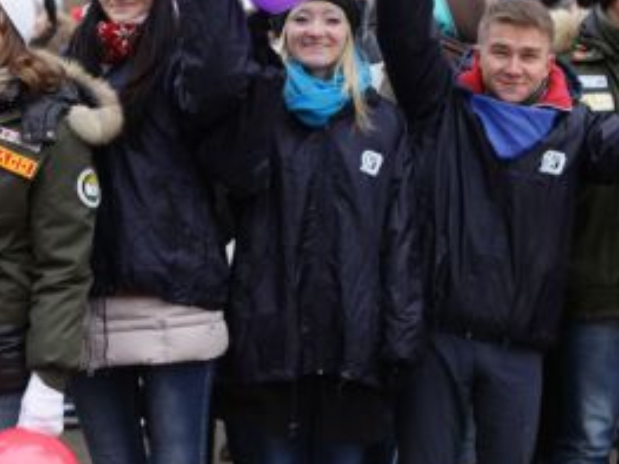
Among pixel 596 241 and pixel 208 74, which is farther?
pixel 596 241

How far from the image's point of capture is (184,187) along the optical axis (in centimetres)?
347

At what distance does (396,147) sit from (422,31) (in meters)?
0.33

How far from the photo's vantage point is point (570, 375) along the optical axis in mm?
4076

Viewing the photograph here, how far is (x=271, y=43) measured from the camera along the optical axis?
360cm

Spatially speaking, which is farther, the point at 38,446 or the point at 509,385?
the point at 509,385

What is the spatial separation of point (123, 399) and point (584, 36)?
1873 millimetres

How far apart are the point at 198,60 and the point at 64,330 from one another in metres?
0.75

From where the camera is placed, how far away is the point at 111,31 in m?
3.54

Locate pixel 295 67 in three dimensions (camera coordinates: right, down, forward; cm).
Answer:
(-4, -46, 366)

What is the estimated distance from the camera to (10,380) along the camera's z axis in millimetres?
3241

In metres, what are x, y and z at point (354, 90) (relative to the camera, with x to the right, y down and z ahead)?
(0.12, -0.40, 3.64)

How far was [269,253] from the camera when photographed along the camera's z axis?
360cm

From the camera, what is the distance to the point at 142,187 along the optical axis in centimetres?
344

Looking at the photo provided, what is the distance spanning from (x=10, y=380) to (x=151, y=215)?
1.86 ft

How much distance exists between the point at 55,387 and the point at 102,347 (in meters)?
0.25

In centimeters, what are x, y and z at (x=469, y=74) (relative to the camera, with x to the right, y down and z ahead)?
(49, -48, 397)

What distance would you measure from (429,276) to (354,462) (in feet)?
1.89

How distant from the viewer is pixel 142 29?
3506 mm

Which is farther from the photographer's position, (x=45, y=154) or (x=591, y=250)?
(x=591, y=250)

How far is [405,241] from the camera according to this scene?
366 cm
